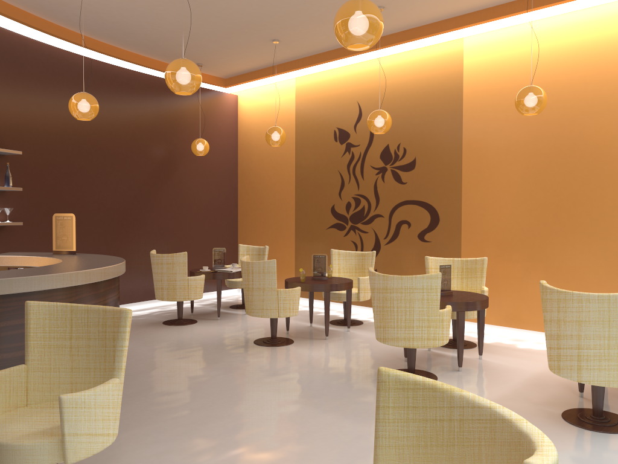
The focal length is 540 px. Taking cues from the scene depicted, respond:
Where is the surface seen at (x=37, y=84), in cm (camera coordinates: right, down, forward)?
(-358, -195, 707)

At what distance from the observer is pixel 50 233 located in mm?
7288

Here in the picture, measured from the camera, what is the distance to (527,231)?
660 centimetres

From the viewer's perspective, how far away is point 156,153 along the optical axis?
29.1 feet

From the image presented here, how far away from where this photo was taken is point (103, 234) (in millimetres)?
8081

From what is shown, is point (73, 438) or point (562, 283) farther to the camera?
point (562, 283)

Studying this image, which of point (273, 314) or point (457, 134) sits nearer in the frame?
point (273, 314)

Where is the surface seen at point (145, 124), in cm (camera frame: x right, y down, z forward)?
(-265, -175, 870)

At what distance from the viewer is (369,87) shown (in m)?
8.16

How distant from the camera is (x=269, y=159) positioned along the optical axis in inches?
381

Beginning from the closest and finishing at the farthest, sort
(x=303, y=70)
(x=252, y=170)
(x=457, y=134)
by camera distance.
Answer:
(x=457, y=134), (x=303, y=70), (x=252, y=170)

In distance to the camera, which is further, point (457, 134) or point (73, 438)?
point (457, 134)

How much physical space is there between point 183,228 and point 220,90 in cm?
281

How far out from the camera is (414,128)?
7.64 meters

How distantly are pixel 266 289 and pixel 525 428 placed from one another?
189 inches

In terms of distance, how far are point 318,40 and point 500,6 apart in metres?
2.50

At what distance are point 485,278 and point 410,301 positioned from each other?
212cm

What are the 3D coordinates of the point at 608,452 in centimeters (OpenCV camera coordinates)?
(190, 140, 340)

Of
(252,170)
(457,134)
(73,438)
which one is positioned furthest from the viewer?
(252,170)

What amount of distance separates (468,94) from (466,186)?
4.00 ft

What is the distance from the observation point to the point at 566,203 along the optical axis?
6283mm

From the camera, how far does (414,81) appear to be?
7.63m

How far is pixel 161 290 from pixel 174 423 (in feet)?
11.7
